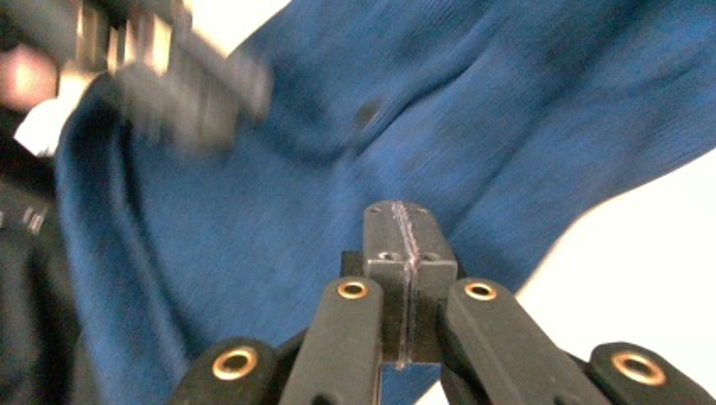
- Which one is deeper in the image, the surface at (174, 154) or the surface at (629, 48)?
= surface at (174, 154)
- the depth at the fabric at (522, 108)? Measure in centimeters. A rough figure will do. Just the number.
= 16
- What's the z-distance of the surface at (676, 113) from the camera? Measure in centimeters. A rough figure will do. Just the number.
= 14
- distance from camera to the surface at (370, 51)? Measure in centimeters. A rough figure will do. Just the number.
= 20
- Tell me the distance between the camera and the surface at (291, 289). Measure in centimeters. A rough figure will do. Just the number.
= 17
